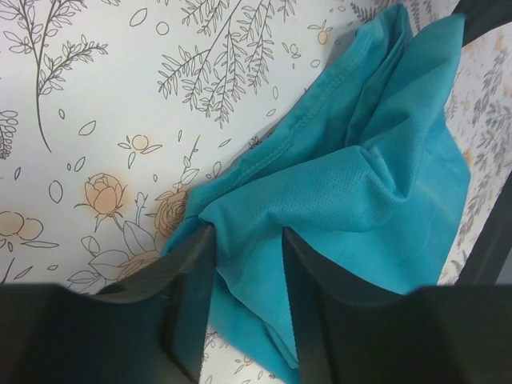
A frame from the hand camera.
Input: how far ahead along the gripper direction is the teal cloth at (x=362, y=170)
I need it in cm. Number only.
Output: 2.3
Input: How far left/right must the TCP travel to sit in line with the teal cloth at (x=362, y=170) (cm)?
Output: right: 5.5
